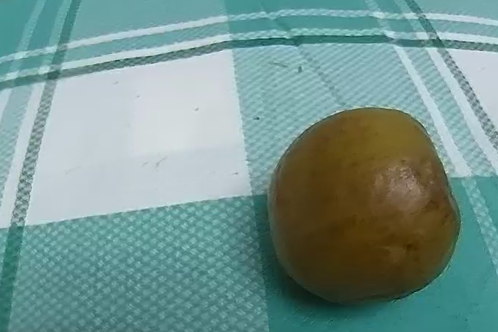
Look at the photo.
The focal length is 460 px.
> For a person standing where the camera is and facing the same way, which hand, right or left, is nearer to the brown-green pear?
Right.
> Splitting the photo down the middle, which half would be safe to throw away if the brown-green pear is needed, right or left?
Left.
